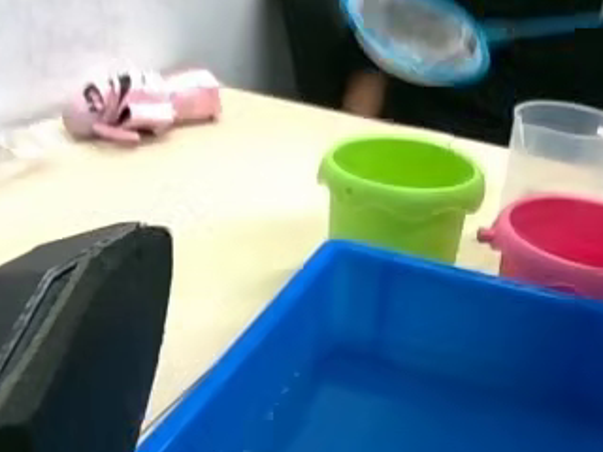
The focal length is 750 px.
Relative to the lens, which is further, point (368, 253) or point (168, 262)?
point (368, 253)

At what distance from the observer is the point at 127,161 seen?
2.283ft

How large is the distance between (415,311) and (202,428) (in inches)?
6.02

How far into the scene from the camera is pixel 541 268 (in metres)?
0.388

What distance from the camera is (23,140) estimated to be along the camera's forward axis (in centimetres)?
67.4

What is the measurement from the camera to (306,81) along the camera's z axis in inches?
42.79

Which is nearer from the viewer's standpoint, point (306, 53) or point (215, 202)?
point (215, 202)

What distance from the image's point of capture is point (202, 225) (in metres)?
0.589

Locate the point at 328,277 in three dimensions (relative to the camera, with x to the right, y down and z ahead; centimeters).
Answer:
(1.5, 2.7, 39.3)

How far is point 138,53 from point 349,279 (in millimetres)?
575

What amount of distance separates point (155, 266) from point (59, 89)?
761 millimetres

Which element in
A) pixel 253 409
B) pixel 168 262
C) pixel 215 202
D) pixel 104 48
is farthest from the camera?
pixel 104 48

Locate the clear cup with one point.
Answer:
(564, 149)

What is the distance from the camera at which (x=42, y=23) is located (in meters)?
0.763

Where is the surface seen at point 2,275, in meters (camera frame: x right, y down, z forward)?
(-0.028, 0.005, 0.073)

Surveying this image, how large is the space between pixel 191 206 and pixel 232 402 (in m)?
0.332

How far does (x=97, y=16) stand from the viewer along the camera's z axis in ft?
2.690

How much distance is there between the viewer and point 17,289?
71 millimetres
